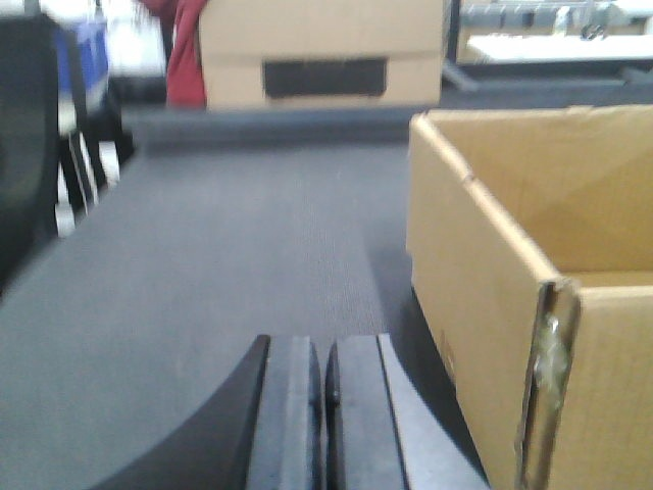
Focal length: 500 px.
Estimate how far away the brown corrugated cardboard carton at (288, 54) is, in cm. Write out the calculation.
Real size ≈ 44.9 cm
Endpoints: (202, 54), (441, 54)
Apparent size = 441 - 202 = 239 px
Distance from the camera = focal length · real size / apparent size = 500 · 44.9 / 239 = 93.9 cm
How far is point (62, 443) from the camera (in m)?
0.38
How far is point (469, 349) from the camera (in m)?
0.35
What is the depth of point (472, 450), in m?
0.37
